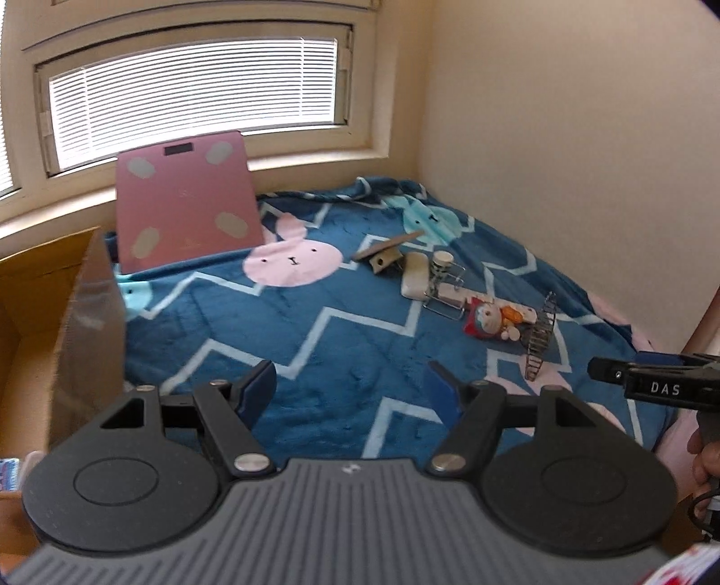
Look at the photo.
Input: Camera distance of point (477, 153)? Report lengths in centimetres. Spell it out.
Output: Fifty-nine centimetres
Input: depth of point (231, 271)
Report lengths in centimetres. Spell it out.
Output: Forty-eight centimetres
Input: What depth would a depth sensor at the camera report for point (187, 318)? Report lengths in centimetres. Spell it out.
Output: Forty centimetres
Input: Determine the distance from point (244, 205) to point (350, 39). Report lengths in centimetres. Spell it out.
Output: Forty-six centimetres
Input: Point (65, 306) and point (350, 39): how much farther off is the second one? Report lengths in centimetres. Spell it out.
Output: Twenty-eight centimetres
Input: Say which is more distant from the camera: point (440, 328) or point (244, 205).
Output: Point (244, 205)
